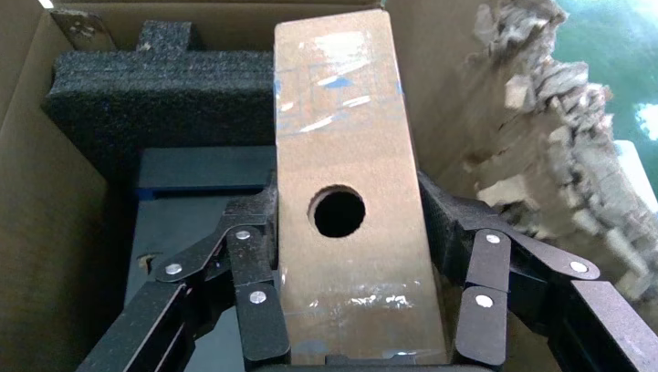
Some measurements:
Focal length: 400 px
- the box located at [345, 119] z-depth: 0.149 m
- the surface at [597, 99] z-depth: 0.132 m
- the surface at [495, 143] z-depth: 0.181 m
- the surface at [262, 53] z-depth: 0.318 m
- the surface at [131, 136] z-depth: 0.337 m
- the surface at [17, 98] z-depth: 0.273 m
